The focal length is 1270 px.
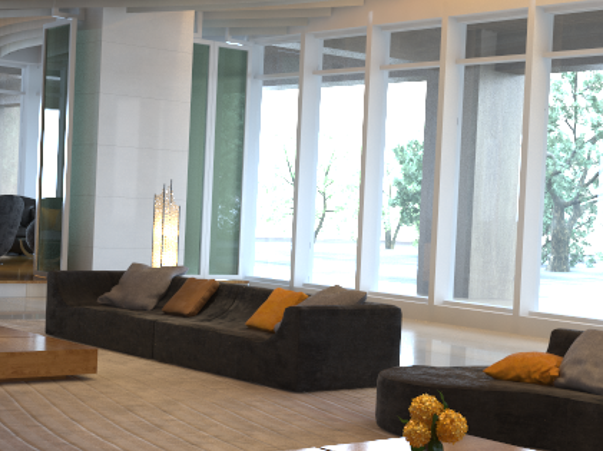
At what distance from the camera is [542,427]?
6642mm

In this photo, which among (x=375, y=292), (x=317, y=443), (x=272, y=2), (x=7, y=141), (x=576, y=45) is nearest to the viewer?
(x=317, y=443)

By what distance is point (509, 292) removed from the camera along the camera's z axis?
45.4 feet

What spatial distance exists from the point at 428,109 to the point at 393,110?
660 millimetres

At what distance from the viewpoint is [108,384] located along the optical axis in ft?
28.3

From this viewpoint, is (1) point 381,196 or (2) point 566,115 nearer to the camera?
(2) point 566,115

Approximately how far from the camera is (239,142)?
17.6 m

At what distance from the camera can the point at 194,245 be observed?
56.7 ft

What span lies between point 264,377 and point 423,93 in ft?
23.2

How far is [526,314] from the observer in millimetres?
13442

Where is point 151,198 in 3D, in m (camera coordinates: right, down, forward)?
(-1.85, -0.34, 16.34)

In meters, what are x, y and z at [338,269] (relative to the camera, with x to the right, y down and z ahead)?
(0.48, 0.57, 16.33)

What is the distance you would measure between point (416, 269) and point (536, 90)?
285 centimetres

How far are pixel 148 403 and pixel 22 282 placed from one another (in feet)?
26.8

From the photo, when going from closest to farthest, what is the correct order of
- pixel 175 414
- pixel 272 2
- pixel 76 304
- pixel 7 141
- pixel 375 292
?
pixel 175 414
pixel 76 304
pixel 272 2
pixel 375 292
pixel 7 141

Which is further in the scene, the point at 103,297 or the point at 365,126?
the point at 365,126

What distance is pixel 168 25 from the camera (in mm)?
16384

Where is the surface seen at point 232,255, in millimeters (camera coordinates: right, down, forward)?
(-918, 414, 17643)

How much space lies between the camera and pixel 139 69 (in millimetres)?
16174

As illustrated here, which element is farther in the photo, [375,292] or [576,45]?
[375,292]

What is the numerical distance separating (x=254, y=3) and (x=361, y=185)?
255 centimetres

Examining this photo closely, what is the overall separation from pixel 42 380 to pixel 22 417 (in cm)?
148

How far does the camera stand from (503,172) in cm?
1395
